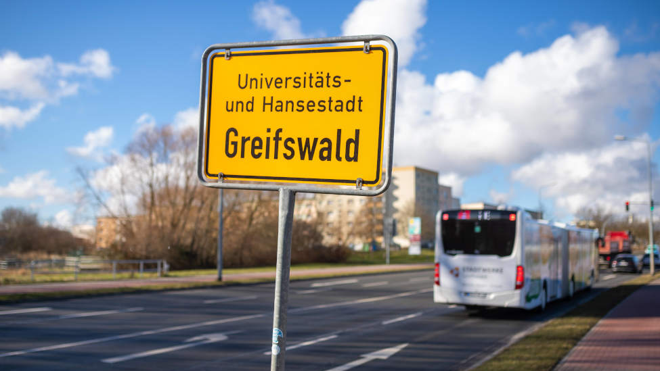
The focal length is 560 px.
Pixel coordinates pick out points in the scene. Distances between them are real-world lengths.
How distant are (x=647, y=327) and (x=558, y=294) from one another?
23.2 feet

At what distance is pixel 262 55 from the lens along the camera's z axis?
2523 mm

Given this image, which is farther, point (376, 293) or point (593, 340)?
point (376, 293)

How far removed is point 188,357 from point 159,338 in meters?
2.00

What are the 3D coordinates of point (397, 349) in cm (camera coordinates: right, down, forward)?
(129, 312, 1067)

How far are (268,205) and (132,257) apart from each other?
38.5 feet

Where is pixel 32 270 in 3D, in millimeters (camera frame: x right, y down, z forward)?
(-12552, 3600, 23607)

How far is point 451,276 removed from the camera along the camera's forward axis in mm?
15588

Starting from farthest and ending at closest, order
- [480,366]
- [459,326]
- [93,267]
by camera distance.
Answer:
1. [93,267]
2. [459,326]
3. [480,366]

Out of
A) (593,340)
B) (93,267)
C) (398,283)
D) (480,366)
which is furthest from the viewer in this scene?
(93,267)

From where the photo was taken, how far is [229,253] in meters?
42.8

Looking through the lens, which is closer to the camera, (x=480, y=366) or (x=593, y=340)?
(x=480, y=366)

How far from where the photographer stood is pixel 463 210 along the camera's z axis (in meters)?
16.0

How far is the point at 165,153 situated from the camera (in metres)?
40.4

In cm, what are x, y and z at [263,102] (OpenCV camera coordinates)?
(-30, -37, 250)

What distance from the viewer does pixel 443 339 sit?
1195 cm

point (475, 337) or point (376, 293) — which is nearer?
point (475, 337)

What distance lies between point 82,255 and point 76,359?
3281 centimetres

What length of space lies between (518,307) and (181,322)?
867 centimetres

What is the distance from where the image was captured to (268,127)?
2.47 m

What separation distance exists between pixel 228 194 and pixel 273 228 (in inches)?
183

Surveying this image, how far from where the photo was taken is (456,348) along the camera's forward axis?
10945 millimetres

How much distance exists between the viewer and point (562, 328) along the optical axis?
41.1 ft
